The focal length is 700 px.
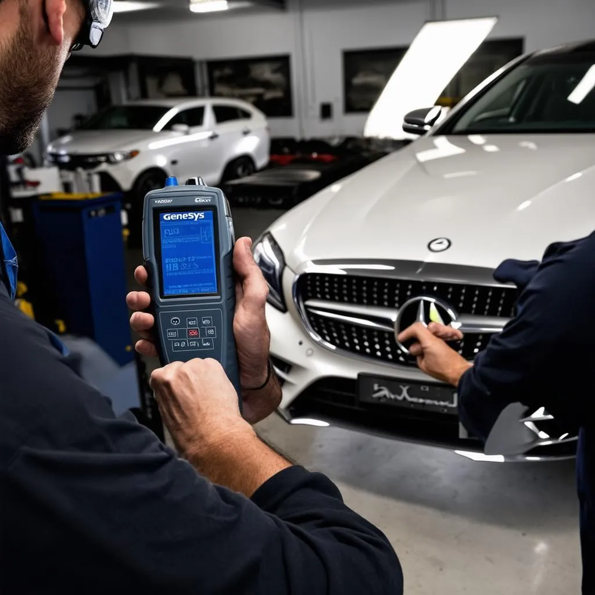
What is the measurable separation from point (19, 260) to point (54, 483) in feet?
10.1

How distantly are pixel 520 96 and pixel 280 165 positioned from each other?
4.60 m

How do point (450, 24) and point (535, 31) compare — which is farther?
point (535, 31)

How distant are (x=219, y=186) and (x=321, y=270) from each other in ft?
16.7

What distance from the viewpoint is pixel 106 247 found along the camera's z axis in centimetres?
334

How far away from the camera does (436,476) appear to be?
7.38 ft

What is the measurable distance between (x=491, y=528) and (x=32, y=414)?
70.6 inches

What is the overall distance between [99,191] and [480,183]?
4.06 m

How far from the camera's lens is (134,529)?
0.46 meters

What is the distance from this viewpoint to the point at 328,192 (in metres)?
2.50

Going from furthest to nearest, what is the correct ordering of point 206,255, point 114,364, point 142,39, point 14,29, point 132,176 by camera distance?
1. point 142,39
2. point 132,176
3. point 114,364
4. point 206,255
5. point 14,29

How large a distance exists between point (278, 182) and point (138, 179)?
1631 millimetres

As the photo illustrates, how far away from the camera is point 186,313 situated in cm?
84

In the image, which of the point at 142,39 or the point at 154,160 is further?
the point at 142,39

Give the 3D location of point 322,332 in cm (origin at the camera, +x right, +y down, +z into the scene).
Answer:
(8, 11, 213)

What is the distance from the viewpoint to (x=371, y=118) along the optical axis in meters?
8.12

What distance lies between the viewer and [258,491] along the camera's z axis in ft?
1.98

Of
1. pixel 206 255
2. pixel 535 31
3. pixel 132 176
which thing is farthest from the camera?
pixel 535 31

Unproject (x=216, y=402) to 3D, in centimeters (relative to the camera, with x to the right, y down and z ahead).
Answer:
(-8, 10, 66)

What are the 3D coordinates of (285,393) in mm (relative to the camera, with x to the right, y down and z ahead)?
(-37, 301, 2178)

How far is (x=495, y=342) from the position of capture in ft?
3.79

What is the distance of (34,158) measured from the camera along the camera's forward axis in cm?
859

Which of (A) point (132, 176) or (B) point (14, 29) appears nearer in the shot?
(B) point (14, 29)
